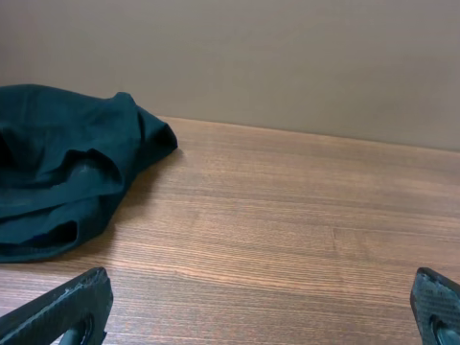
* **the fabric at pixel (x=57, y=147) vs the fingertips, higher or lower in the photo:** higher
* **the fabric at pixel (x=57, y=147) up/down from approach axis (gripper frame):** down: 3 in
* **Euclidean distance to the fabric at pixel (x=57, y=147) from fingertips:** 15 in
